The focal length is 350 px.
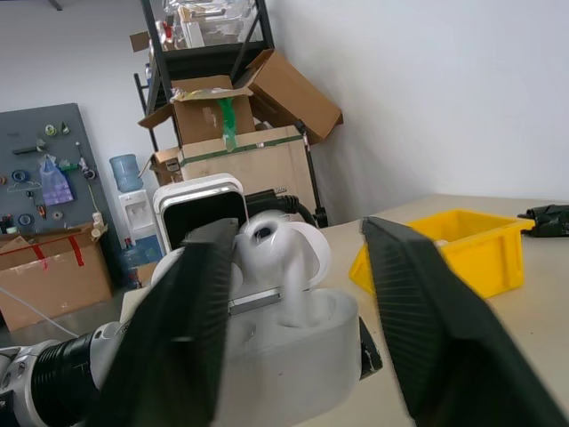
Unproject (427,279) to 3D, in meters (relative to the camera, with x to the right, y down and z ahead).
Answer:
(0.029, 0.013, 0.068)

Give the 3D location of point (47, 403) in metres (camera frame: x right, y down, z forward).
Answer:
(-0.152, 0.125, 0.227)

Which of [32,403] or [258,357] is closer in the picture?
[258,357]

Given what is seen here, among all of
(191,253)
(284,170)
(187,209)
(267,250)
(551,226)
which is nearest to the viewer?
(191,253)

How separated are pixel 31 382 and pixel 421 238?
0.268m

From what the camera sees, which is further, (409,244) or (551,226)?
(551,226)

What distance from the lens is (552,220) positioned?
520 millimetres

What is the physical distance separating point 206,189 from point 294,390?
0.116 metres

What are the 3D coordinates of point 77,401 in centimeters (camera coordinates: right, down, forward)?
(-13.2, 12.5, 22.8)

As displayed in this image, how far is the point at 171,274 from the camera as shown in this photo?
7.2 centimetres

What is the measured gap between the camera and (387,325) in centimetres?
8.7

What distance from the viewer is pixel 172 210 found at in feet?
0.580

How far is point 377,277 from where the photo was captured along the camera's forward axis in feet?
0.306

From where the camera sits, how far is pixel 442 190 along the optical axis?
2.971 feet

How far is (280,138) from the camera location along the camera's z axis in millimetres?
1072

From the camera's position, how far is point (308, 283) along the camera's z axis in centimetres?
10.9

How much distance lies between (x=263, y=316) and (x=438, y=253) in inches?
2.14

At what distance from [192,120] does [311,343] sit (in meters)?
0.998

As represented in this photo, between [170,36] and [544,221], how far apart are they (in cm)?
141.9

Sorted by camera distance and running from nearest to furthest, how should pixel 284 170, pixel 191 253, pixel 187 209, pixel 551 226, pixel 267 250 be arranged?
pixel 191 253 < pixel 267 250 < pixel 187 209 < pixel 551 226 < pixel 284 170

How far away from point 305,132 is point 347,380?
3.454 feet

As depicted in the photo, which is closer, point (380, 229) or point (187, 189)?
point (380, 229)

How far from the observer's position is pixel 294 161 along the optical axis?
43.23 inches
